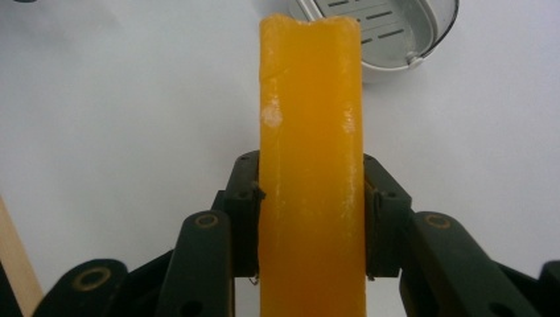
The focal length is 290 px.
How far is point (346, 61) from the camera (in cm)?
7.9
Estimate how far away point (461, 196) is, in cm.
21.2
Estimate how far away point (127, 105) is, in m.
0.221
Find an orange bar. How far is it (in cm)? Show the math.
Pixel: (312, 248)
Opposite edges: (259, 165), (362, 165)
Apparent size = 362 - 259 = 103 px
Actual size ≈ 2.9 cm
Depth = focal length × actual size / apparent size = 290 × 2.9 / 103 = 8.2 cm
